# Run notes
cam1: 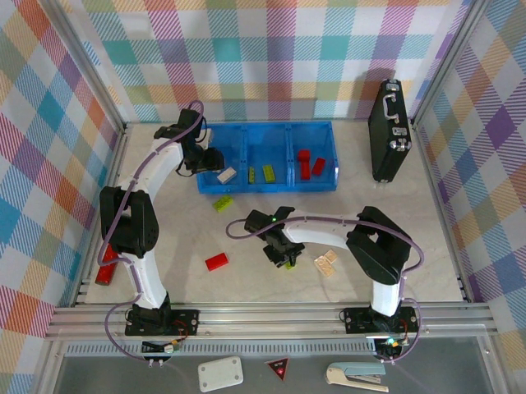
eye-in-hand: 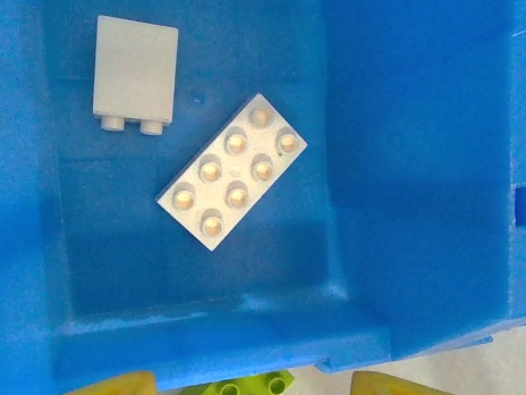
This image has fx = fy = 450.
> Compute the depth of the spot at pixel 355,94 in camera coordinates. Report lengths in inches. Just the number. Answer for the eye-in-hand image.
7.8
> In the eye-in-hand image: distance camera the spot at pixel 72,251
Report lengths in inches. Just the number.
7.4
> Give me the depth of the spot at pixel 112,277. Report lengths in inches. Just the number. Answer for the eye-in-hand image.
7.7
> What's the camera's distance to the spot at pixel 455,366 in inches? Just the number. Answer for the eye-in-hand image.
10.1
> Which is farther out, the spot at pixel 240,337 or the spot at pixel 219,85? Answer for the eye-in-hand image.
spot at pixel 219,85
